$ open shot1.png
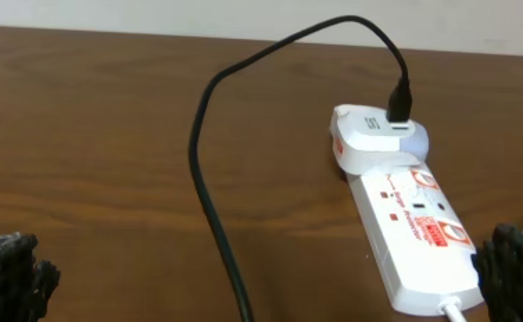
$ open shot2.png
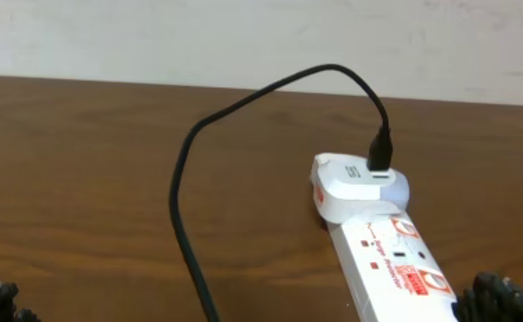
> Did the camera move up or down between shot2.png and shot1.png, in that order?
Down.
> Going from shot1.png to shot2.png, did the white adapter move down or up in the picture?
Down.
